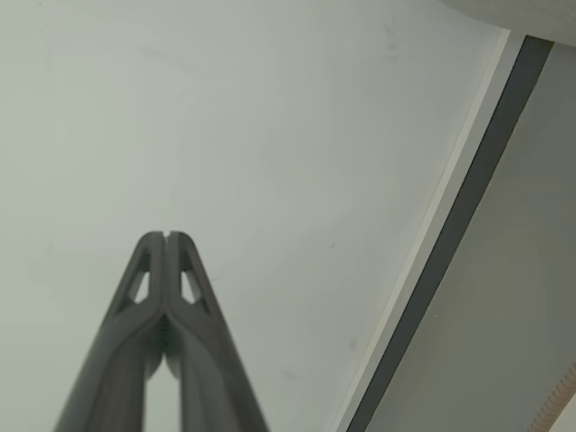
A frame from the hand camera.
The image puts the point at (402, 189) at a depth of 66.3 cm.
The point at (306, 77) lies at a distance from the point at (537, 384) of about 46.0 cm.
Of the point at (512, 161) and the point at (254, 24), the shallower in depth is the point at (254, 24).
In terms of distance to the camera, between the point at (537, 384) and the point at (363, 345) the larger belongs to the point at (363, 345).
